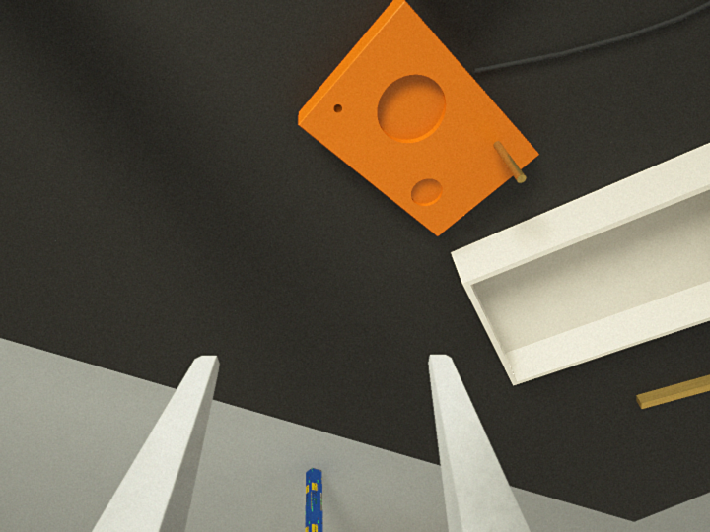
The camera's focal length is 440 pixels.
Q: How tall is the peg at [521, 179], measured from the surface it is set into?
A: 0.046 meters
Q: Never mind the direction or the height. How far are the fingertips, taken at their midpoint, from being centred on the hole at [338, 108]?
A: 0.015 meters
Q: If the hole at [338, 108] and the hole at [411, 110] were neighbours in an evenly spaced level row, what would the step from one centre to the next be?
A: 0.046 meters
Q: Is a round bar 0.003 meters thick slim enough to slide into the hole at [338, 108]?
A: Yes
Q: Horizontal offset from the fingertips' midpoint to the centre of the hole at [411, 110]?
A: 0.060 meters
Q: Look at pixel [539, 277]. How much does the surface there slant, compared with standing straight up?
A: 90 degrees
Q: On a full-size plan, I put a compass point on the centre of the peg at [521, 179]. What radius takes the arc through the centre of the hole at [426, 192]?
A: 0.057 meters
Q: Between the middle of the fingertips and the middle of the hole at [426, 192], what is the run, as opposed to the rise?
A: 0.095 meters
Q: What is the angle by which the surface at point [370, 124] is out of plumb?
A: 90 degrees
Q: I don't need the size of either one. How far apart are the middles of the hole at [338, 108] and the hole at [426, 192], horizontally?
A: 0.089 meters
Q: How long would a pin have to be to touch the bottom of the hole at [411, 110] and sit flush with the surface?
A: 0.005 meters
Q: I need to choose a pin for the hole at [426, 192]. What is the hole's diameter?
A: 0.023 meters
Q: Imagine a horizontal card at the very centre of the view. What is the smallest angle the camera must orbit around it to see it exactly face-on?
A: 41 degrees
